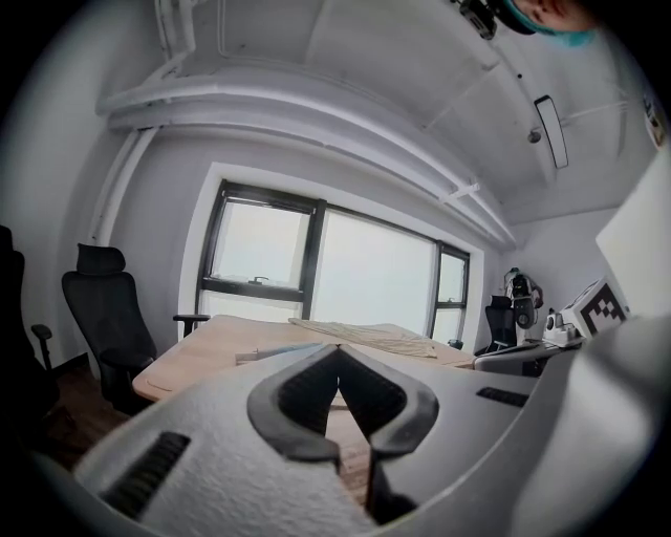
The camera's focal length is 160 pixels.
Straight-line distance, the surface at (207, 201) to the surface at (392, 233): 190 centimetres.
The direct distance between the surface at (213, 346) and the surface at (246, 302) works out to 80 centimetres.
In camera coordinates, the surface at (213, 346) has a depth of 51 centimetres.
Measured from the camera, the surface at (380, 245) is 176 centimetres away.
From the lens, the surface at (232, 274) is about 126 centimetres away.
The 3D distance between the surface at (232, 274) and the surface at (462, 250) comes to 318 centimetres.
